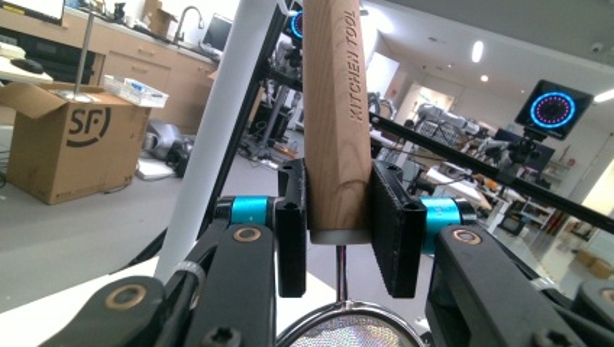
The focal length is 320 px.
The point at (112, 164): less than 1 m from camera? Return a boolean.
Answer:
false
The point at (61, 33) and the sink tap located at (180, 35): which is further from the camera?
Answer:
the sink tap located at (180, 35)
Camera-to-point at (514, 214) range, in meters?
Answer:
approximately 5.40 m
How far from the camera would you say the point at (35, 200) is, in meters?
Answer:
approximately 1.48 m
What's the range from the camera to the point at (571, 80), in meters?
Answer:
approximately 4.55 m
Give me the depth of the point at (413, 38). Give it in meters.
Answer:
approximately 5.04 m
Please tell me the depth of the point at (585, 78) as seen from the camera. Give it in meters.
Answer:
approximately 4.50 m
